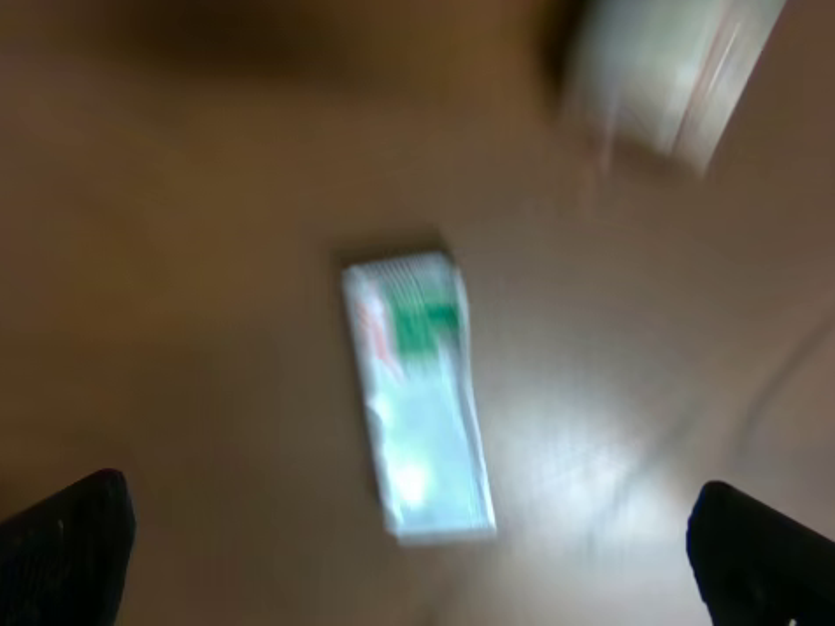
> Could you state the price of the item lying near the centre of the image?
The price of the item cannot be determined from this photograph.
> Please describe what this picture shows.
The picture is a blurry view of a narrow, shiny, mostly white packet with green and reddish markings lying on a brown surface, with a pale, partly visible object at the upper right and two dark gripper tips at the lower edges.
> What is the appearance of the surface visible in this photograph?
The surface is brown and smooth, with a bright reflection towards the lower right.
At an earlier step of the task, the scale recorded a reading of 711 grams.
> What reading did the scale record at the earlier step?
The scale recorded a reading of 711 grams.
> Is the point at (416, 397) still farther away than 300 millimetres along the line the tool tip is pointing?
No.
